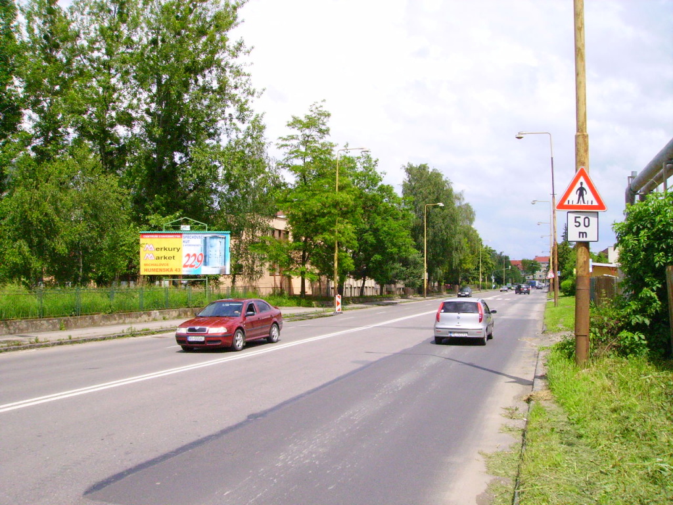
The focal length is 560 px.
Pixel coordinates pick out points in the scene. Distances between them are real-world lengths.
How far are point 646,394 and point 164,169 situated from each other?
37.3 metres

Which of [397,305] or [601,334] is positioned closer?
[601,334]

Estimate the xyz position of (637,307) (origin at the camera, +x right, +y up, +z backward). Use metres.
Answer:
(5.52, -1.01, -10.30)

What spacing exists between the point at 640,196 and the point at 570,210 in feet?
35.6

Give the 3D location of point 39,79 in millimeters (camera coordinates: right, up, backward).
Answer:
(-19904, 11591, -37594)

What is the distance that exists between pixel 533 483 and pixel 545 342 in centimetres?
1349

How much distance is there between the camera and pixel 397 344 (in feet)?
54.1

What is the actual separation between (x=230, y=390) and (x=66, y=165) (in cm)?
2363

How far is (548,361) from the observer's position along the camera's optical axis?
36.4 ft

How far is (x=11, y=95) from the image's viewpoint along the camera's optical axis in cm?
3938

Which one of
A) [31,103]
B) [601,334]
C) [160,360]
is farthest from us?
[31,103]

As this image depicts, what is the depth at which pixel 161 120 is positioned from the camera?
3900cm

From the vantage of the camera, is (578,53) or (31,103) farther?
(31,103)

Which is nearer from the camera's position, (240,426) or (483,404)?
(240,426)

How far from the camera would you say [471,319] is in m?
16.4

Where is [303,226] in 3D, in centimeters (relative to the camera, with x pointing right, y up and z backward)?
(-241, 189, -4084)

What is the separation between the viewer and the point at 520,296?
76.4m

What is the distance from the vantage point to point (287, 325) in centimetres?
2558

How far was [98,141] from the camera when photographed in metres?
40.5

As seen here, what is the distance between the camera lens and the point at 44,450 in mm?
5938

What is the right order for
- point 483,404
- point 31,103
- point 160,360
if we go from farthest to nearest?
1. point 31,103
2. point 160,360
3. point 483,404

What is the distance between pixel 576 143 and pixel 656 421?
5.31m

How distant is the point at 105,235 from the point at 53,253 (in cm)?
344
